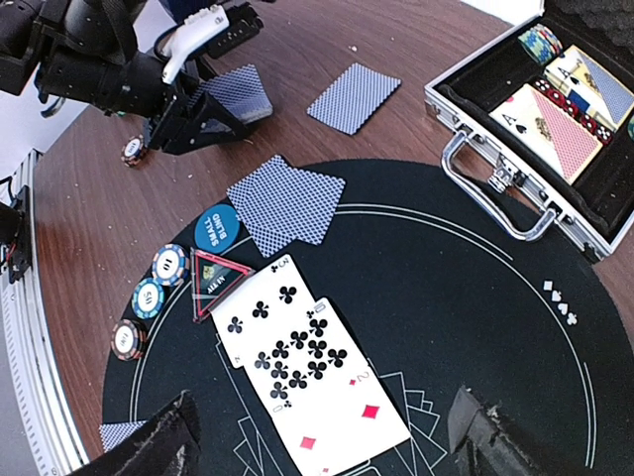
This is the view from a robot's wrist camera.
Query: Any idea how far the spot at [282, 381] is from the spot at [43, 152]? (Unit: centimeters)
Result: approx. 71.8 centimeters
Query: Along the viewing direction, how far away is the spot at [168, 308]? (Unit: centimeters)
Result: approx. 28.4 centimeters
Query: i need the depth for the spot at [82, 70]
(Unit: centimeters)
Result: approx. 19.2 centimeters
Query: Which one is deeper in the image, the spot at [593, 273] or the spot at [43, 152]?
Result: the spot at [43, 152]
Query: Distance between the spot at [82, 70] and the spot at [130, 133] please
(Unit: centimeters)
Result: approx. 23.5 centimeters
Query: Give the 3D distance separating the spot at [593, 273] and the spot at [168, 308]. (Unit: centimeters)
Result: approx. 36.6 centimeters
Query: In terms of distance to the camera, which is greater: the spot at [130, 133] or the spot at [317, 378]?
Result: the spot at [130, 133]
